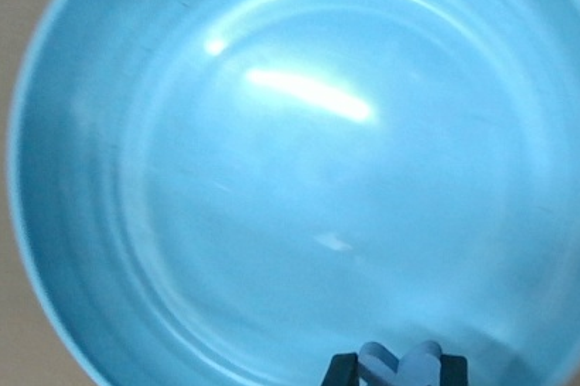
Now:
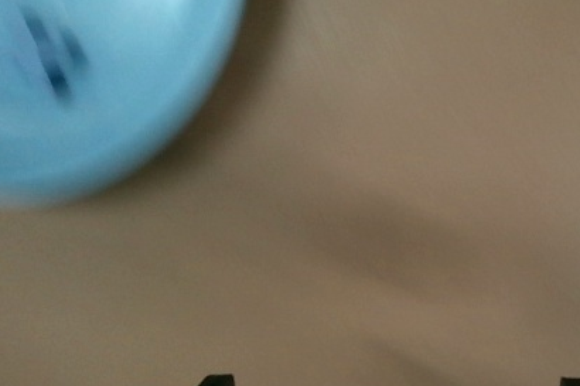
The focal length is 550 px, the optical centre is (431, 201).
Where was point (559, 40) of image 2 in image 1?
out of view
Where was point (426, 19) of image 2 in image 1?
out of view
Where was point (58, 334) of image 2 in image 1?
out of view
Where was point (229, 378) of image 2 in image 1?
on the gripper
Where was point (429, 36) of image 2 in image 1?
out of view
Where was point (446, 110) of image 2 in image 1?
out of view
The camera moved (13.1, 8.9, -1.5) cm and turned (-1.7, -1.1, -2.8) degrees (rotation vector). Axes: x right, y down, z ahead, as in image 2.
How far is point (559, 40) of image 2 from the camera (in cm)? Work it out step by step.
Same point in image 1: out of view, so can't triangulate
Estimated depth ≈ 21.0 cm
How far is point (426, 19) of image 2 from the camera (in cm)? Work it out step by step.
Same point in image 1: out of view, so can't triangulate
Estimated depth ≈ 21.0 cm
